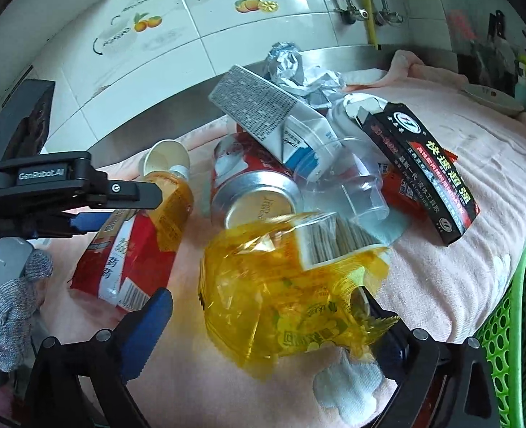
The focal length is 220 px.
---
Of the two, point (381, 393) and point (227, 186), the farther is point (227, 186).
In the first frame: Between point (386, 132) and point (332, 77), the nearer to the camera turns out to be point (386, 132).
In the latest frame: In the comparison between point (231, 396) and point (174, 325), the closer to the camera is point (231, 396).
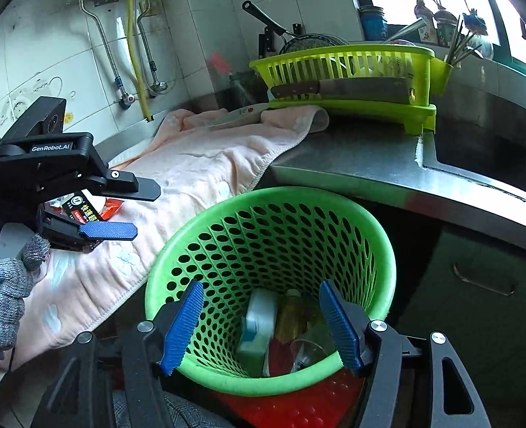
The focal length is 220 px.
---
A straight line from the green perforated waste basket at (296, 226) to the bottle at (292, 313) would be 15.2 cm long.
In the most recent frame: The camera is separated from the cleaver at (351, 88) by 35.7 cm.
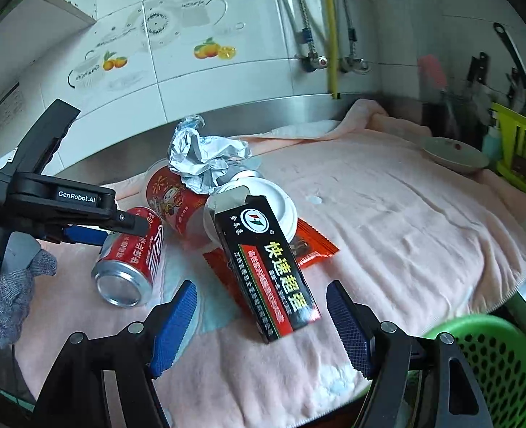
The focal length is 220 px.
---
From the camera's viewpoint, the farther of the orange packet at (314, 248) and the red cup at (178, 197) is the red cup.
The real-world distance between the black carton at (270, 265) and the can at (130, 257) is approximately 12.2 cm.
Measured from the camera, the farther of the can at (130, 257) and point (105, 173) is point (105, 173).
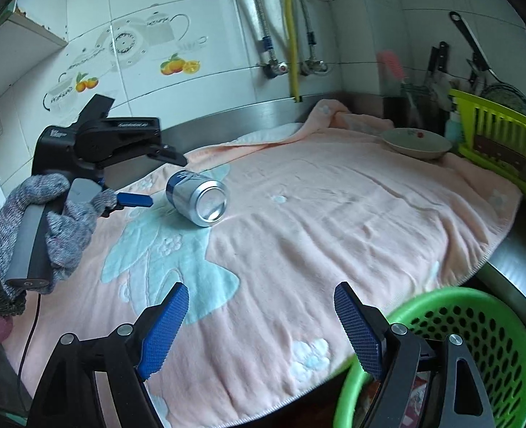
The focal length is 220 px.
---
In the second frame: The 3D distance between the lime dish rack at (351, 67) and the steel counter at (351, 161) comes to 22.3 cm.
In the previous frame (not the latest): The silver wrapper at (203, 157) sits 24.7 cm from the camera.
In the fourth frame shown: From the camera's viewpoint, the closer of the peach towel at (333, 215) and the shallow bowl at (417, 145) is the peach towel.
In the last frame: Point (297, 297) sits 18.5 cm from the camera.
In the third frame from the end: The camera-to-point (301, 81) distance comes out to 41.6 cm.
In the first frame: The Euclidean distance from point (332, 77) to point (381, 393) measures 31.0 cm.
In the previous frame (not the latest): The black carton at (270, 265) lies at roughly 15.8 cm from the camera.
